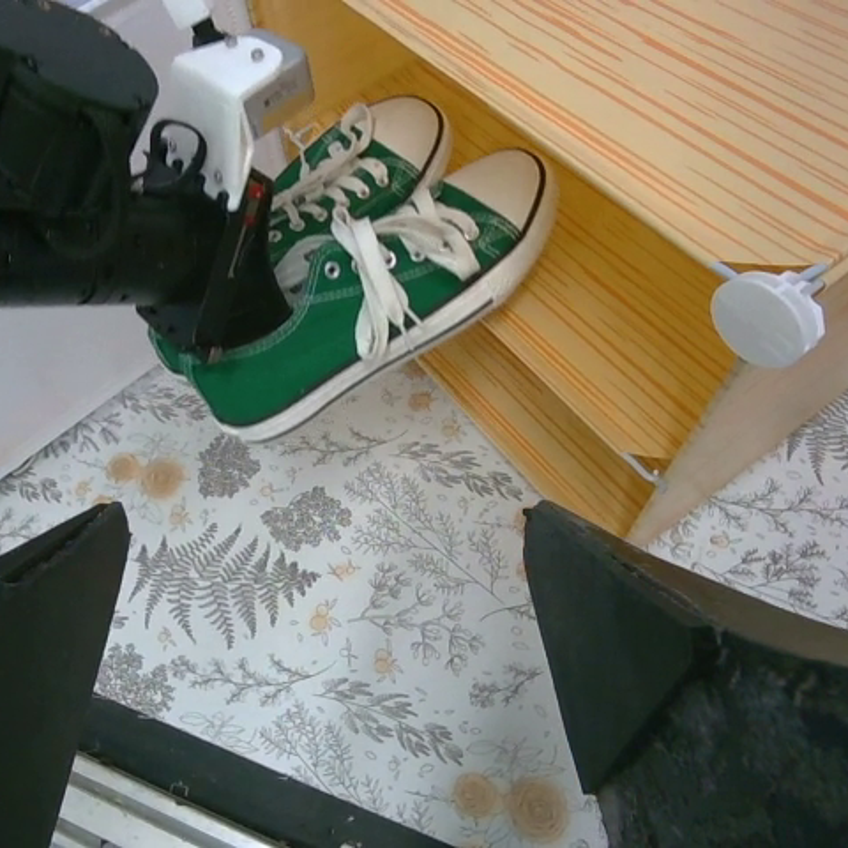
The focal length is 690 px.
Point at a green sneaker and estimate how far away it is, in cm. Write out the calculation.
Pixel: (400, 281)
Edges: (199, 393), (550, 175)
Size in pixels = sqrt((550 - 199)**2 + (393 - 175)**2) = 413 px
Physical size ~ 24.8 cm
Depth = focal length * physical size / size in pixels = 690 * 24.8 / 413 = 41.4 cm
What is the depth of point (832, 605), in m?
0.48
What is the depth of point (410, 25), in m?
0.35
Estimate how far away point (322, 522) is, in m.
0.57
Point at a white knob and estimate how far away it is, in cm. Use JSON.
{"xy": [769, 318], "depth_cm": 23.0}
